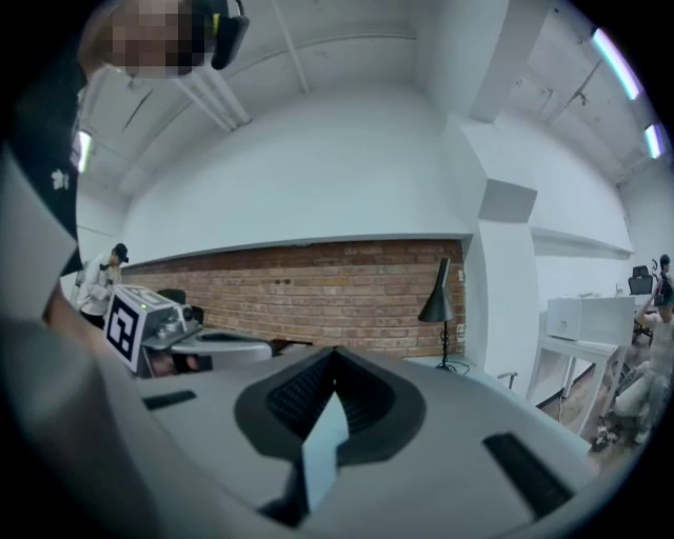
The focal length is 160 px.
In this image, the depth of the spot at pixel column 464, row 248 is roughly 30 in.
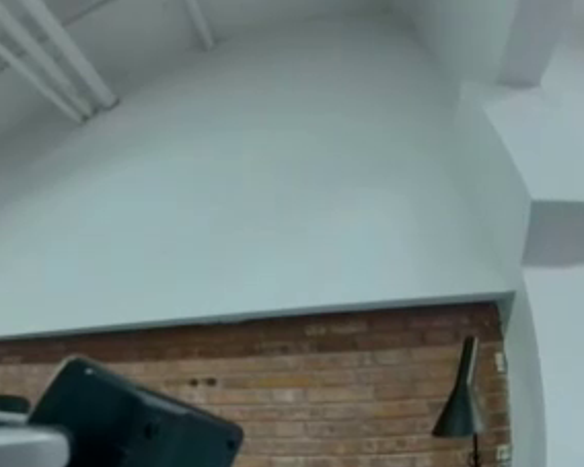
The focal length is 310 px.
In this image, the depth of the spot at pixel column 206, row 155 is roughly 52 in.
